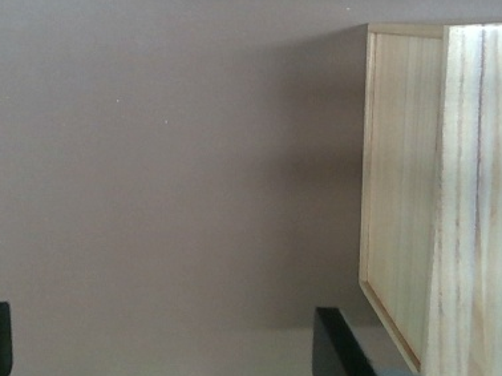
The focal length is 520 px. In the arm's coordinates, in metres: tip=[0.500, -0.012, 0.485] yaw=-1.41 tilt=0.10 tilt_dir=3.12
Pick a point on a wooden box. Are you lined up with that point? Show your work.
Wooden box: at (488, 253)
Spot straight below the gripper: (194, 118)
Gap right in the picture ≈ 0.265 m
Gap up in the picture ≈ -0.097 m
Picture right, in the arm's axes = (cos(yaw), sin(yaw)) = (cos(-1.41), sin(-1.41)) = (0.160, -0.987)
Picture up, in the arm's axes = (-sin(yaw), cos(yaw)) = (0.987, 0.160)
Move = gap right × picture right + gap up × picture up = 0.265 × (0.160, -0.987) + (-0.097) × (0.987, 0.160) = (-0.053, -0.277) m
Goal = tip + move = (0.500, -0.012) + (-0.053, -0.277) = (0.447, -0.289) m
Distance to move = √((-0.053)² + (-0.277)²) = 0.282 m
Lined up (within 0.02 m)? 0.282 ≥ 0.02, so no
